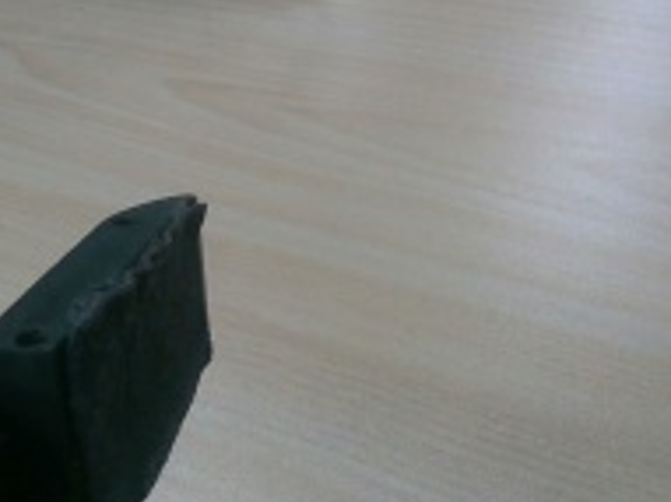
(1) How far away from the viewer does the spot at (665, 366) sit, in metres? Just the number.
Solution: 0.160
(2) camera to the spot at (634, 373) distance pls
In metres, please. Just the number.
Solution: 0.160
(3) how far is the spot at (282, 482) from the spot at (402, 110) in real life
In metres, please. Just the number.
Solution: 0.133
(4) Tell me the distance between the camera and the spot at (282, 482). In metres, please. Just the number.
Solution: 0.150
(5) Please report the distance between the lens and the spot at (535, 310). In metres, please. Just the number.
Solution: 0.176
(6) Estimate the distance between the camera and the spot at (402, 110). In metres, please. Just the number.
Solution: 0.244
